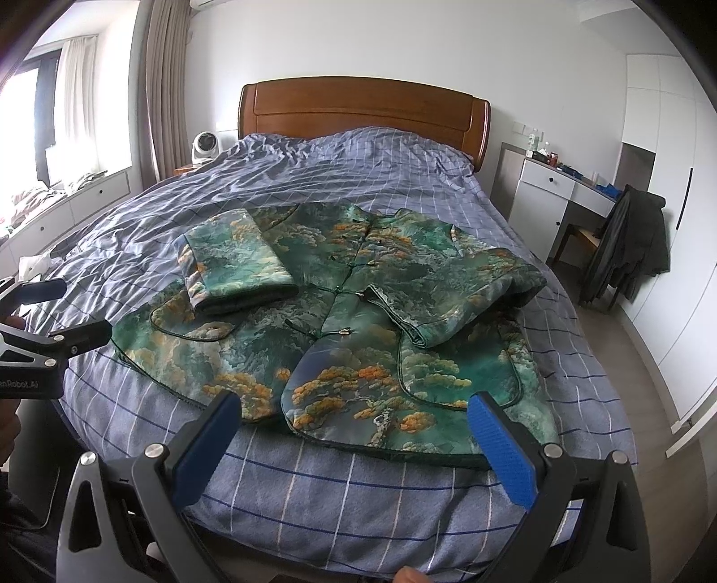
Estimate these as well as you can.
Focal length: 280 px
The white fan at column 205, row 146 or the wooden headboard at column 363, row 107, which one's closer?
wooden headboard
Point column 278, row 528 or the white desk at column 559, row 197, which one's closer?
point column 278, row 528
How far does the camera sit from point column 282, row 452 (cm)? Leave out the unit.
23.3
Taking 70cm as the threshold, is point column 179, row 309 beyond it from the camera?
no
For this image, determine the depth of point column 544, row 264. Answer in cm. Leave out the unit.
59.8
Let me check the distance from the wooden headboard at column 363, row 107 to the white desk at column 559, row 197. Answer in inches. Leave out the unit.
57.6
